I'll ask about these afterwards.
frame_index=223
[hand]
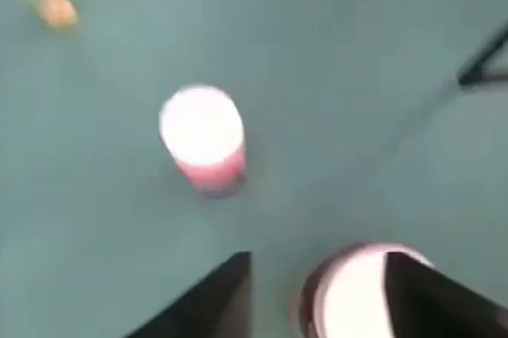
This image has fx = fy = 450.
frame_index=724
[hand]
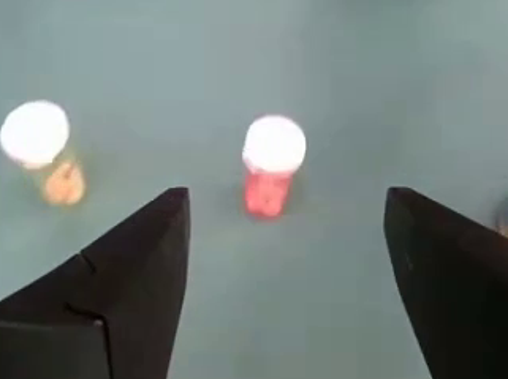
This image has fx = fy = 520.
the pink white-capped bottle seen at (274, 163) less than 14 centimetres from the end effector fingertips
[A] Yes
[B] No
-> [A]
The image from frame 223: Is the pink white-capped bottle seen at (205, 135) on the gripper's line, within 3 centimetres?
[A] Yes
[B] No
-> [B]
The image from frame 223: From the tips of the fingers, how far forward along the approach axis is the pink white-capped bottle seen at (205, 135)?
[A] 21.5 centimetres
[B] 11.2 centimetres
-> [B]
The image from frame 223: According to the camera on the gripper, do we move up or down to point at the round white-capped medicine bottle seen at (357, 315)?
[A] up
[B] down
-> [B]
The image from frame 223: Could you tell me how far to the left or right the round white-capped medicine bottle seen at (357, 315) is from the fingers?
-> right by 1.5 centimetres
